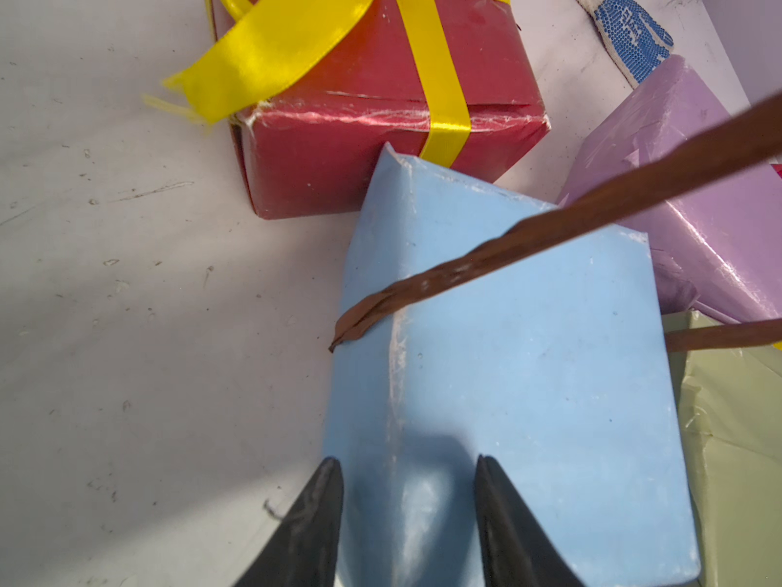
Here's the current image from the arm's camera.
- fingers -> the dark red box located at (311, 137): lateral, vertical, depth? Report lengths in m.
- Estimate: 0.035 m to the left, 0.080 m up and 0.060 m forward.
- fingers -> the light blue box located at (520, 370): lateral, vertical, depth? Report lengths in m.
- Estimate: 0.035 m to the right, 0.017 m up and 0.023 m forward.
